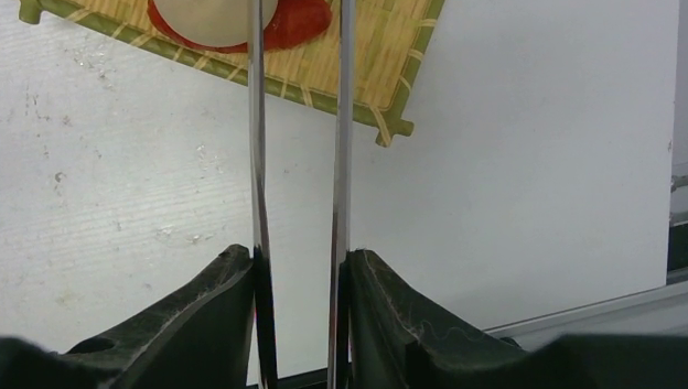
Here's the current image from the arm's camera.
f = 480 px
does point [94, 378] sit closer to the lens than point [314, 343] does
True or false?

True

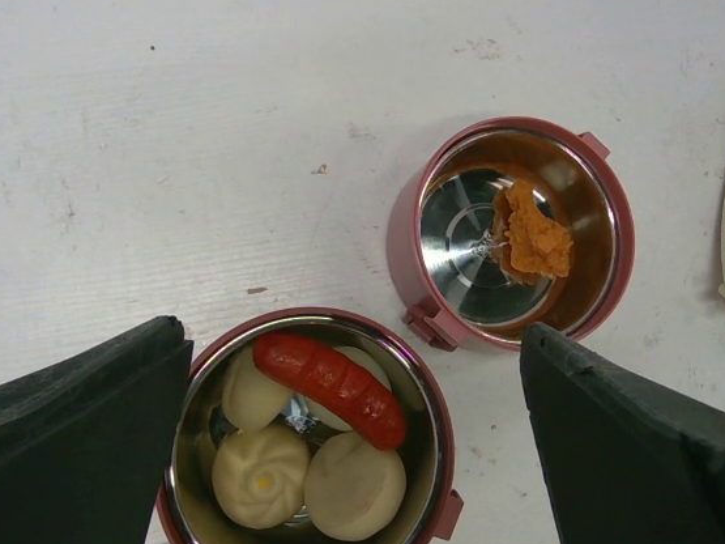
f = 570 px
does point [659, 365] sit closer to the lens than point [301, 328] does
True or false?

False

